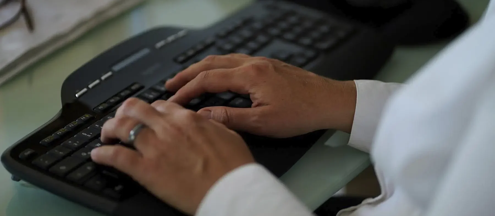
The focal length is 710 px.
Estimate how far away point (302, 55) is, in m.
0.949
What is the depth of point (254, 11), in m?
1.055
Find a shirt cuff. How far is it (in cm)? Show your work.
Pixel: (369, 111)
Edges: (357, 148), (379, 81)
Apparent span = √((379 − 357)² + (148 − 81)²) = 71 px
Actual span ≈ 8.5 cm
Depth = focal length × actual span / apparent span = 710 × 8.5 / 71 = 85.0 cm
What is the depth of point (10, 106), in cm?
91.0
